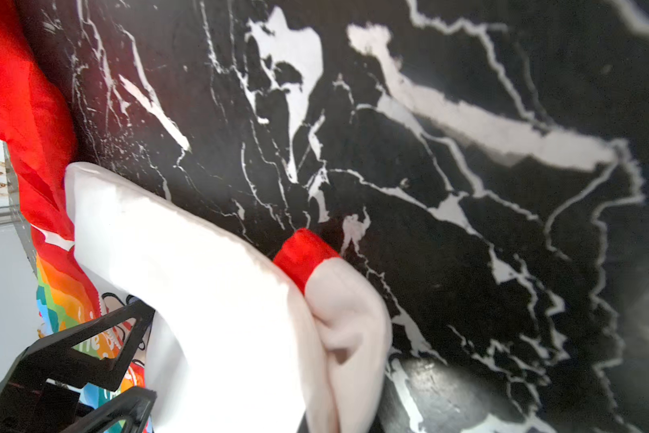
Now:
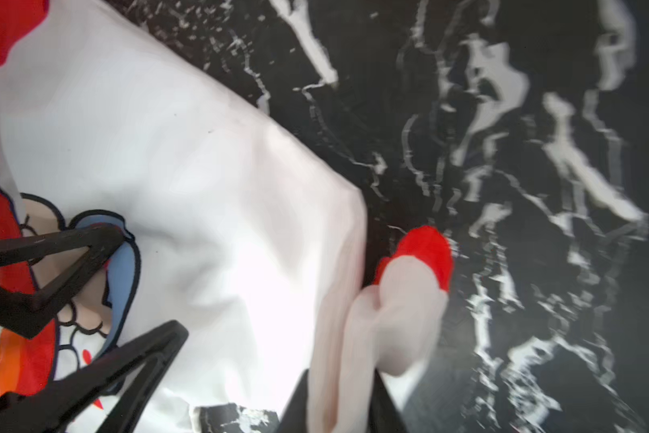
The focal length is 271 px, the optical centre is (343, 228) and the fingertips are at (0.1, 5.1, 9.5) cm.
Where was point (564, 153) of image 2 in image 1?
[406, 101]
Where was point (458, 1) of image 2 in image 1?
out of view
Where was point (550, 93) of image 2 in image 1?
[349, 27]
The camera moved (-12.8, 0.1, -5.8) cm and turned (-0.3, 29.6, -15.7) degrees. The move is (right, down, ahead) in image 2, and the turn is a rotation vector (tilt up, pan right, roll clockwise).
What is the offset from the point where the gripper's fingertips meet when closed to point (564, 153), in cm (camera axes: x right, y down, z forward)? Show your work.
In image 1: (406, 101)
Lens distortion: small
Corrected for the turn = (406, 101) rotated by (0.3, -29.6, 15.7) degrees = (297, 104)
Parallax in x = 297 - 564 = -267 px
Pixels from centre = 297 - 343 = -46 px
Depth = (focal length * move right - pixels from centre * move ahead) / parallax = (271 * (-12.8) - (-46) * (-5.8)) / (-267) = (-3468.8 - 266.8) / (-267) = -3735.6 / (-267) = 14.0 cm
Right of the camera ~ 11.5 cm
Down from the camera ~ -3.7 cm
From the fingertips = (right, down, depth) - fingertips = (11.5, -3.7, 14.0) - (0.1, 5.1, 9.5) = (11.4, -8.8, 4.5) cm
Is that point where the fingertips would close? no
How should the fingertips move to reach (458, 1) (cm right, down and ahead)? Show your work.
In image 1: out of view, so can't triangulate
Depth ~ 13.6 cm
Right of the camera ~ 5.8 cm
Down from the camera ~ -10.7 cm
From the fingertips = (right, down, depth) - fingertips = (5.8, -10.7, 13.6) - (0.1, 5.1, 9.5) = (5.7, -15.8, 4.1) cm
Is that point where the fingertips would close? no
